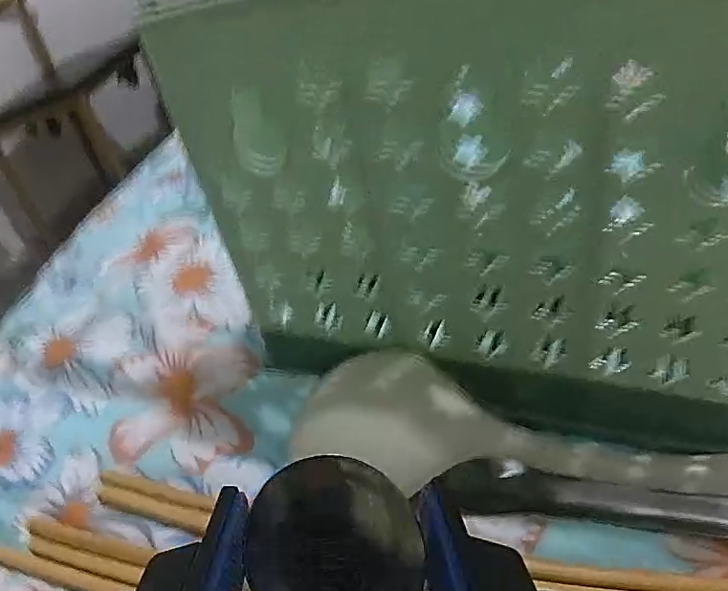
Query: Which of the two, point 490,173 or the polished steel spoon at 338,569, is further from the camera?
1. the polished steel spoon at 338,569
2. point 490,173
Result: 2
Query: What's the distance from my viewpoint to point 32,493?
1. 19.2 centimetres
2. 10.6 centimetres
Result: 1
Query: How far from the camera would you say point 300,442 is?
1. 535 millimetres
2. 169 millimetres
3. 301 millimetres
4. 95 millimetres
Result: 2
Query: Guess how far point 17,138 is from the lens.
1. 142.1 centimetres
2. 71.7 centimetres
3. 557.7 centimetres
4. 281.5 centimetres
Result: 1
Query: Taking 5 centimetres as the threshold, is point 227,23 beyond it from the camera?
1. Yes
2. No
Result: 1
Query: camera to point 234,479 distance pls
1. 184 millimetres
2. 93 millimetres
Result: 1
